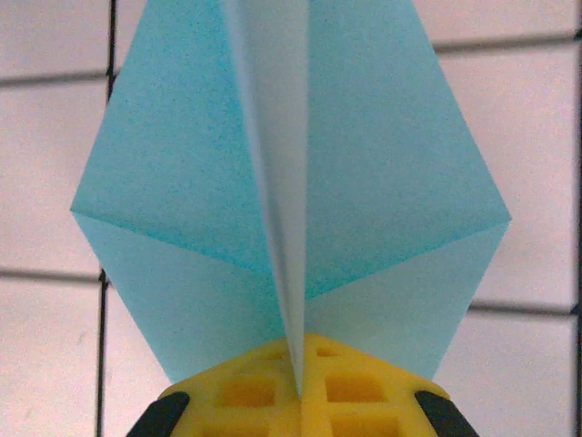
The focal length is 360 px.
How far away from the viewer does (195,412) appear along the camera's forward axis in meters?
0.059

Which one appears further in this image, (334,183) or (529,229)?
(529,229)

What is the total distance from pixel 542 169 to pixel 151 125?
135mm

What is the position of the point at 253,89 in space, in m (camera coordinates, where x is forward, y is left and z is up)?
(0.091, 0.010, 0.034)

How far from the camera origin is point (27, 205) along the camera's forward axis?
7.20 inches

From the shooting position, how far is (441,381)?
138 mm

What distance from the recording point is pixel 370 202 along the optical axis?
81mm

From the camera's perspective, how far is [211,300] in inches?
3.42

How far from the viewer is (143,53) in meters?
0.093

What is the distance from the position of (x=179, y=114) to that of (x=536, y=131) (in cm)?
12.7

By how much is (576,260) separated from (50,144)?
238 mm

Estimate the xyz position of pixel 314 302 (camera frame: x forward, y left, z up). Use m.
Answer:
(0.079, -0.005, -0.018)

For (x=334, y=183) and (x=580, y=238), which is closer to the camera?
(x=334, y=183)

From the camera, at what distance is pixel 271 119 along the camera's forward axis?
0.092m

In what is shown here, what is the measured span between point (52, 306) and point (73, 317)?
0.044ft

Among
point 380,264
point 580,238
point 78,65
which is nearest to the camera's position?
point 380,264

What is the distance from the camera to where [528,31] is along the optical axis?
0.134 meters
